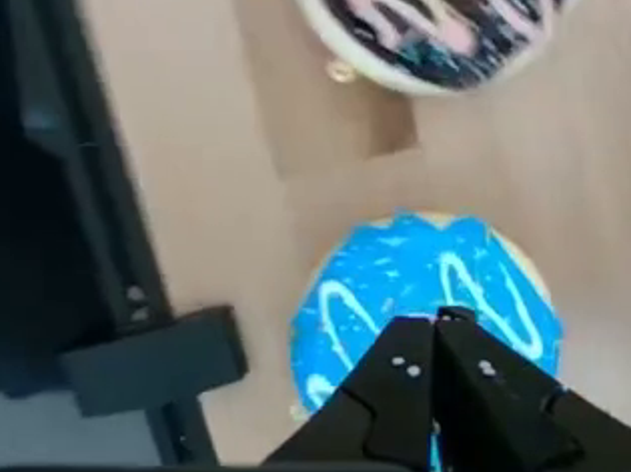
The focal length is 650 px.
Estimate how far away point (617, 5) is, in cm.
20.3
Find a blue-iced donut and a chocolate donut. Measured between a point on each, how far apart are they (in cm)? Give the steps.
Blue-iced donut: pixel (413, 265), depth ≈ 18.6 cm
Chocolate donut: pixel (431, 31), depth ≈ 17.2 cm
Gap in the image plane ≈ 6.3 cm
Depth gap = 18.6 - 17.2 = 1.4 cm
Distance = √(gap in the image plane² + depth gap²) = √(6.3² + 1.4²) = 6.5 cm
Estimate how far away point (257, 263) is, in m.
0.213
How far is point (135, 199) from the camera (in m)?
0.208
